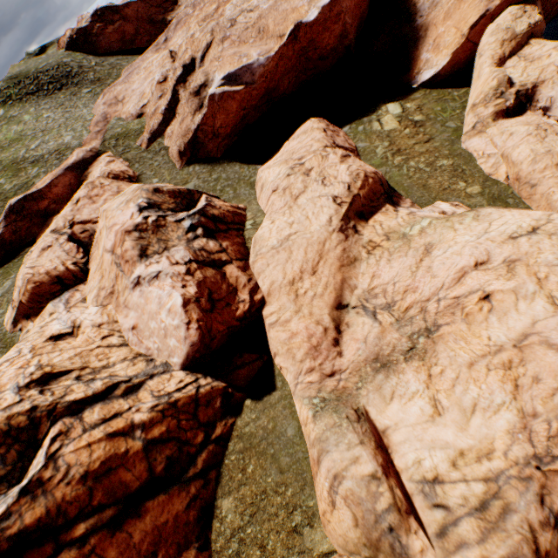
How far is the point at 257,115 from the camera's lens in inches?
1259

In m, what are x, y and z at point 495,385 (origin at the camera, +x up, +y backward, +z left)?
(-4.45, -11.62, -9.03)

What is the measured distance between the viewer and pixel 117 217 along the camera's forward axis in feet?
66.6

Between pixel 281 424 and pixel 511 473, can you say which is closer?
pixel 511 473

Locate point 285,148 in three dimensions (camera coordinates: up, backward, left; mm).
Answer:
(12505, -26766, -627)

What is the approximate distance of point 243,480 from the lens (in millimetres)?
13859

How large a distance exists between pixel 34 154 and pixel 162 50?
2640 cm

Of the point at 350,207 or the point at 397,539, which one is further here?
the point at 350,207

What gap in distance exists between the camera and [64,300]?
2144 cm

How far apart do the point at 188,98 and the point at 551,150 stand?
31.4m

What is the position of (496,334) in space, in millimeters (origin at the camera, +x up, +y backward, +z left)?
(-2361, -11898, -9277)

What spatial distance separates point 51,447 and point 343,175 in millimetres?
21928

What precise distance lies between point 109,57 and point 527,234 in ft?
236

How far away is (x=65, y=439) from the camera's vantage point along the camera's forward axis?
12273 mm

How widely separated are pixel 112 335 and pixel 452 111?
3473 cm

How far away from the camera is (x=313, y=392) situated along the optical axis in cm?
1491

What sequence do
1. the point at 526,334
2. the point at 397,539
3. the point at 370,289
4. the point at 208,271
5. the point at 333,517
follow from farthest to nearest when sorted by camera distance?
the point at 208,271
the point at 370,289
the point at 333,517
the point at 526,334
the point at 397,539

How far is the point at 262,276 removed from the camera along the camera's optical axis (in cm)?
1867

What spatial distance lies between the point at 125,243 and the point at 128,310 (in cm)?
449

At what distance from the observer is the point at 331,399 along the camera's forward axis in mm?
14492

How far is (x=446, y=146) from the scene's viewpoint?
956 inches

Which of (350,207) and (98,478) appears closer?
(98,478)

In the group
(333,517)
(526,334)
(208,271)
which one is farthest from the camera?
(208,271)
